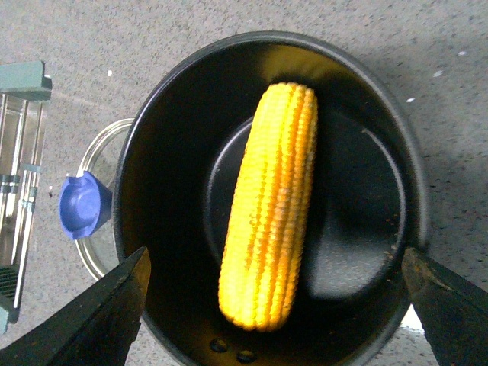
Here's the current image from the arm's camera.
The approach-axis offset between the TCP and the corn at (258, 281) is 50 mm.
